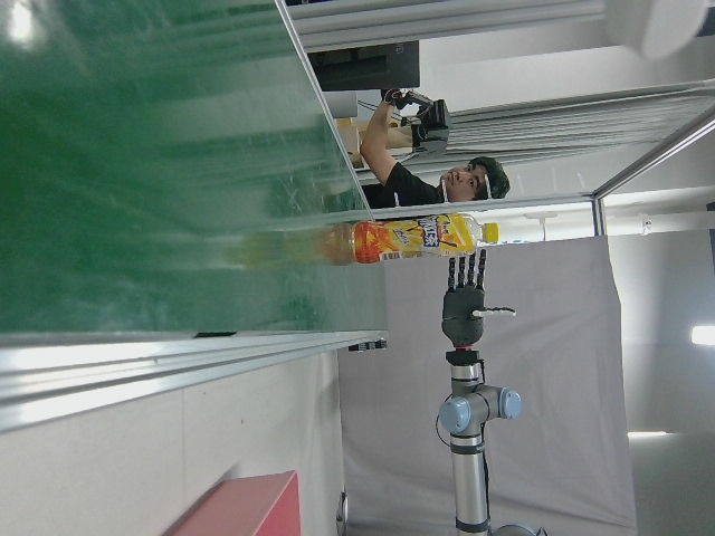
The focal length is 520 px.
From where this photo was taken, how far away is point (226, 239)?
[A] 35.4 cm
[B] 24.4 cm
B

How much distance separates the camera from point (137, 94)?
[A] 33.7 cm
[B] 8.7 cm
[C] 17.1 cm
C

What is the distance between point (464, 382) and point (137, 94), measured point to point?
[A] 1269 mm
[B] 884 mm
A

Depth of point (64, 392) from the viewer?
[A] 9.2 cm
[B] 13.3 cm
B

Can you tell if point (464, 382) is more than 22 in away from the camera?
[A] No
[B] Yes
B

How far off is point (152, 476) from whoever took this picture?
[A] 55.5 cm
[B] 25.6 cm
A

